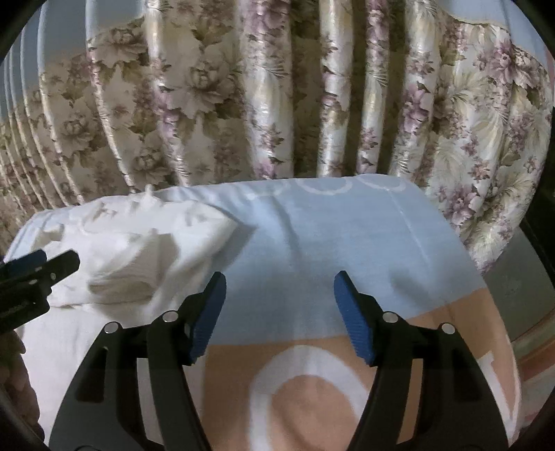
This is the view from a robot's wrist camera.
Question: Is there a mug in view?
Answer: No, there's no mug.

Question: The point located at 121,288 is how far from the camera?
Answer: 16.7 centimetres.

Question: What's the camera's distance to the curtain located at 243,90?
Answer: 40.5 centimetres.

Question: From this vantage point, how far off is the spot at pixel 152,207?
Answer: 27.9 centimetres.

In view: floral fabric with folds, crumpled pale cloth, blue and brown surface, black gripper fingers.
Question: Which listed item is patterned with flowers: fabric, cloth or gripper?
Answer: Fabric

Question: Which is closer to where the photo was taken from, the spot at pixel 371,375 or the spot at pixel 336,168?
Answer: The spot at pixel 371,375.

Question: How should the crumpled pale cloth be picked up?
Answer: Pinch a raised fold gently and lift it slowly.

